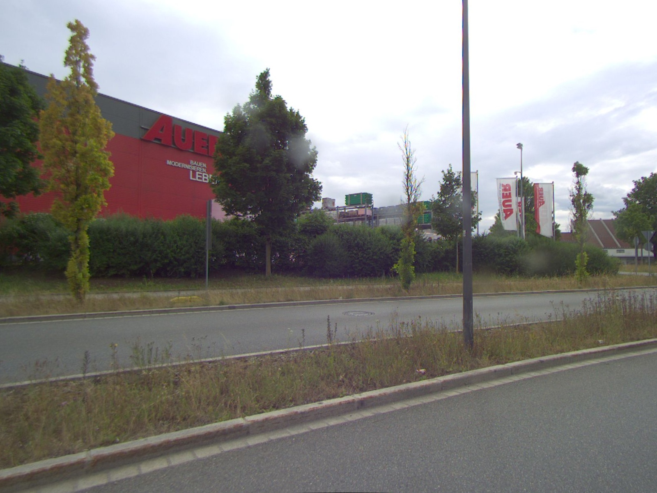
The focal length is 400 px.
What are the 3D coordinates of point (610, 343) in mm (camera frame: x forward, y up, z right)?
(5848, -1393, 4238)

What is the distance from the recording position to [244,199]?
17980mm

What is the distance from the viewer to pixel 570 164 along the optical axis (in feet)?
60.9

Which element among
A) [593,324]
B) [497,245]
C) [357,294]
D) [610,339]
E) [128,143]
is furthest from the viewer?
[128,143]

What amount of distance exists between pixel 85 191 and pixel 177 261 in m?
7.91

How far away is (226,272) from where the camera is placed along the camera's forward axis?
20135 millimetres

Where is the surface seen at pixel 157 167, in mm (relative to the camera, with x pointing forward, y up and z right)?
(30761, 5609, -12651)

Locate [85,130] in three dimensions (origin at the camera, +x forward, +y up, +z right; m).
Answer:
(10.04, 2.68, -5.82)

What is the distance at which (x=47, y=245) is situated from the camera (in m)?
16.1

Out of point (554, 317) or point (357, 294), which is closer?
point (554, 317)

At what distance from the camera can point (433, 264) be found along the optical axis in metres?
27.2

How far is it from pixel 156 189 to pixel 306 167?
16.2 metres

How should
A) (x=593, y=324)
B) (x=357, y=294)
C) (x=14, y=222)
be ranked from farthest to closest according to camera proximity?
1. (x=14, y=222)
2. (x=357, y=294)
3. (x=593, y=324)

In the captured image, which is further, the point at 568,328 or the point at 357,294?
the point at 357,294

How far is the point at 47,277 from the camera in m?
16.0

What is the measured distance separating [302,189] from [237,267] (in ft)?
19.3

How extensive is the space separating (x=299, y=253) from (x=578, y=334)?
651 inches

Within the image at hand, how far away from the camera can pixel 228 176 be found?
60.5 feet

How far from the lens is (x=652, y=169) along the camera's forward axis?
50618mm

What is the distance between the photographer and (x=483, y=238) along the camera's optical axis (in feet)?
85.2

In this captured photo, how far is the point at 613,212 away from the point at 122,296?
2084 inches

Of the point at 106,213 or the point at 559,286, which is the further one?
the point at 106,213

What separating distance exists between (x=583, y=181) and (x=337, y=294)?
14.3 metres
